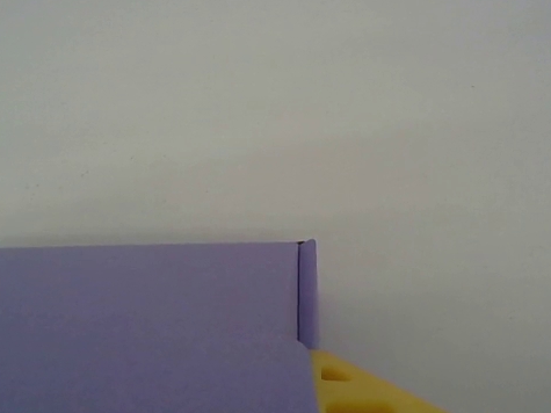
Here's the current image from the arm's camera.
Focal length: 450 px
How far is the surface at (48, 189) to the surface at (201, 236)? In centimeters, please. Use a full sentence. In the real scene, the surface at (48, 189) and the surface at (201, 236) are separated by 9.3 centimeters, point to point.
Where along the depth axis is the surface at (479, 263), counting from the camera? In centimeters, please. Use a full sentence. Along the camera's viewing axis, the surface at (479, 263) is 19.7 centimeters out.
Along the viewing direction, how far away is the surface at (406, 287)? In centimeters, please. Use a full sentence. The surface at (406, 287) appears at a camera distance of 19.4 centimeters.
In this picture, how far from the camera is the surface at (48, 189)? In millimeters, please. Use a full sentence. Looking through the camera, the surface at (48, 189) is about 245 millimeters away.
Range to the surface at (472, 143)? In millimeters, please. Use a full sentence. The distance between the lens and the surface at (472, 143) is 238 millimeters.
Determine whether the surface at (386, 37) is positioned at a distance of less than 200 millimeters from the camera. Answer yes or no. No
